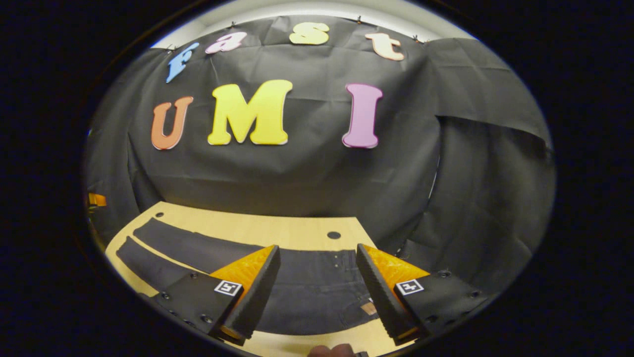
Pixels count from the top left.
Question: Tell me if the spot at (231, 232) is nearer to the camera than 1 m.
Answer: yep

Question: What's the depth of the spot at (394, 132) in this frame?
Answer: 0.639 m

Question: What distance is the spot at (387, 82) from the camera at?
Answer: 0.550 m

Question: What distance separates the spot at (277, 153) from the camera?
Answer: 0.626 m

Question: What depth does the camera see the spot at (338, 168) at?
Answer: 0.677 m

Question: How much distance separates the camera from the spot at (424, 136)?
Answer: 0.652 m

